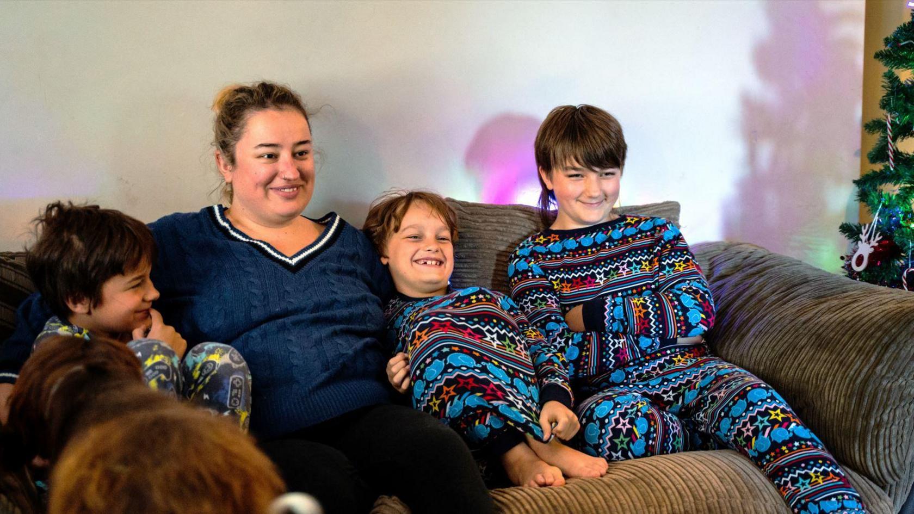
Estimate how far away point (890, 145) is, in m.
2.191
